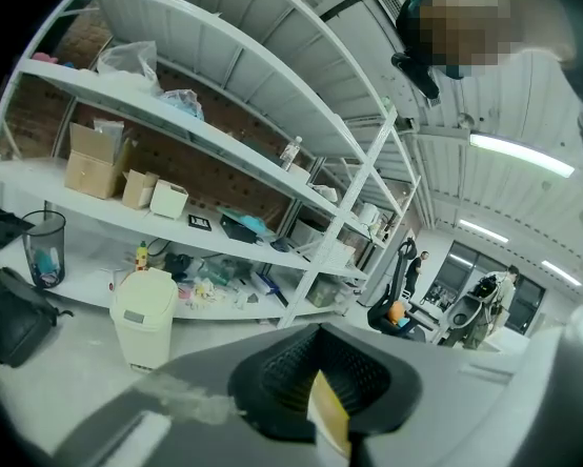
Query: Estimate the camera's range to the spot at pixel (316, 218). (in feet) A rough figure will do.
Result: ~6 ft.
Query: Estimate the camera's range to the spot at pixel (286, 298). (in feet) A rough figure will do.
Result: ~4 ft.
Query: Estimate the camera's range to the spot at pixel (367, 234). (in feet) A rough figure will do.
Result: ~4 ft.
Query: Estimate the camera's range to the spot at pixel (430, 196). (in feet) A rough figure will do.
Result: ~9 ft.
Query: Estimate the camera's range to the spot at pixel (403, 125). (in feet) A rough figure will do.
Result: ~5 ft.
Query: Estimate the camera's range to the spot at pixel (459, 230). (in feet) A rough figure will do.
Result: ~10 ft.
Query: Can you tell how far the spot at pixel (305, 134) is from the camera, in feet? A rough figure will do.
Result: ~3 ft.
